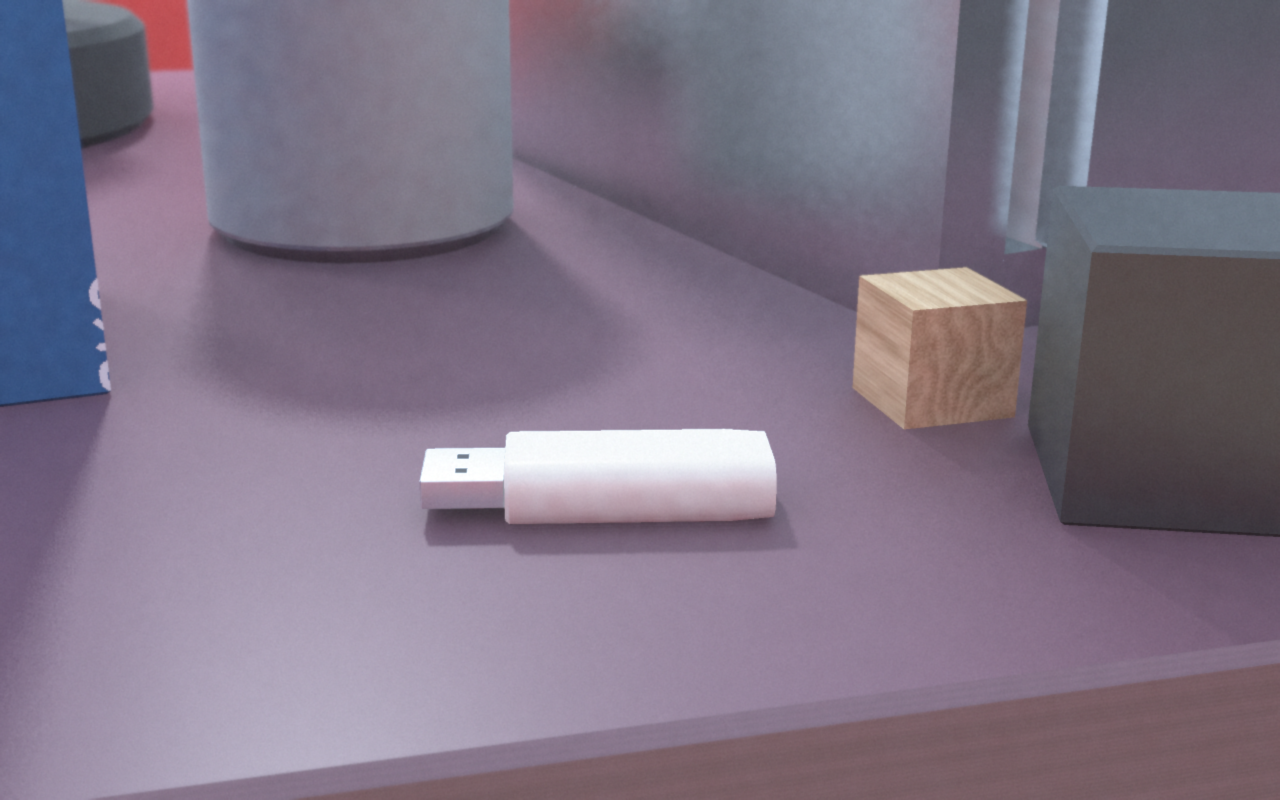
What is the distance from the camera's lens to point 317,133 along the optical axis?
0.328 metres

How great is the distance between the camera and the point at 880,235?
300 millimetres

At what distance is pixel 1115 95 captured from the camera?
0.278m

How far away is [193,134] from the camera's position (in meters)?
0.484

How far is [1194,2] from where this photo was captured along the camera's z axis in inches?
11.03

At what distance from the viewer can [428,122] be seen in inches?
13.16

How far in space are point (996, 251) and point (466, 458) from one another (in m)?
0.124

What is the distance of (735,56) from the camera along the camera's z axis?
33.6 centimetres

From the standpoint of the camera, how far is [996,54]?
0.906 feet

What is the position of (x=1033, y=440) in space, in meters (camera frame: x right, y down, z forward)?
(0.064, 0.007, 0.244)

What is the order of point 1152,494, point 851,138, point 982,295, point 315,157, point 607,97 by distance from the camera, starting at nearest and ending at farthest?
point 1152,494 < point 982,295 < point 851,138 < point 315,157 < point 607,97

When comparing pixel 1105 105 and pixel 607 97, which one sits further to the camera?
pixel 607 97

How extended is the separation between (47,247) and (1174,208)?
0.589 ft

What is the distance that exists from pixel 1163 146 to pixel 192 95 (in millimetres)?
380

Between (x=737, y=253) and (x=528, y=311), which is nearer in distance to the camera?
(x=528, y=311)

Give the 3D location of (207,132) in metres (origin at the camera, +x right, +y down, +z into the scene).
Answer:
(-0.099, -0.061, 0.345)

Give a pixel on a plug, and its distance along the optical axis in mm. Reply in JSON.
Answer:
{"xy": [608, 476], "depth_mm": 211}

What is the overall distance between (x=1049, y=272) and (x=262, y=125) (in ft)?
0.589
